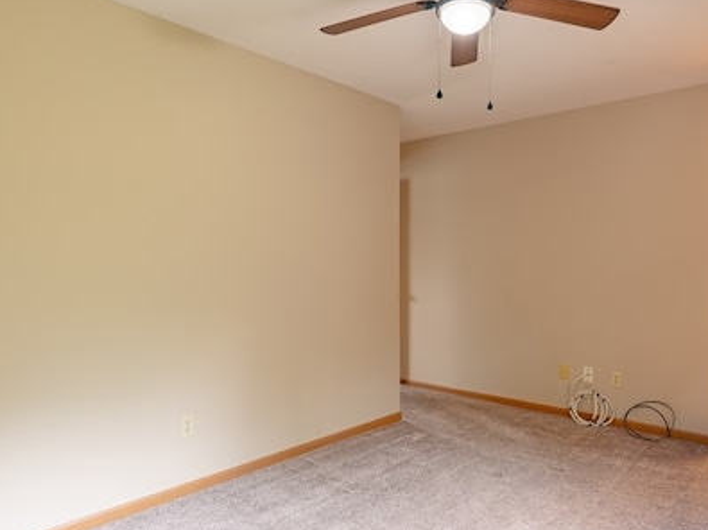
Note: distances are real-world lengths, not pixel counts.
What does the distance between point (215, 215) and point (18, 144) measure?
96 centimetres

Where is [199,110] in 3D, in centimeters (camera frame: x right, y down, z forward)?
(-82, -84, 291)

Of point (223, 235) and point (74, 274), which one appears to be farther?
point (223, 235)

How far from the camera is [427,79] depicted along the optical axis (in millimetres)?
3497

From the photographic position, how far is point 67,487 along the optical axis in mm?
2446

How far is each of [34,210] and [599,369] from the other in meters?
3.75

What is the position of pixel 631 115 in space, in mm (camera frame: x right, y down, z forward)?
(2036, -1095, 3758)

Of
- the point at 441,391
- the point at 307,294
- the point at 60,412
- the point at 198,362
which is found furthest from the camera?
the point at 441,391

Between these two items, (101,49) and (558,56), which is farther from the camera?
(558,56)

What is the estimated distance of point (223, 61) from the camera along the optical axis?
9.89 feet

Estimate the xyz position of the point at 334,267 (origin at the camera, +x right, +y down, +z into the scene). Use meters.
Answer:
(-0.13, 0.02, 3.67)

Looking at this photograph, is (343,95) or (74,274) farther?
(343,95)

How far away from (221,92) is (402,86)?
4.26 feet

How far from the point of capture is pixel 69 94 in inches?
96.3

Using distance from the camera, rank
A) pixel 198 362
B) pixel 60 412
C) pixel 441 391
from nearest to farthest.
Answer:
pixel 60 412, pixel 198 362, pixel 441 391

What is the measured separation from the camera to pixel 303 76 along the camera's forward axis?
3445 millimetres

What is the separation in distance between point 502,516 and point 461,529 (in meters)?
0.24

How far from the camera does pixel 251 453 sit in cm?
316

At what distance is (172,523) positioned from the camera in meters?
2.53

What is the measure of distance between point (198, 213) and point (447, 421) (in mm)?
2424

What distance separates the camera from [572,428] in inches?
150

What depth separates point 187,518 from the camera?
2.58 m

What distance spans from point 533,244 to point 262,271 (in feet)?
7.60
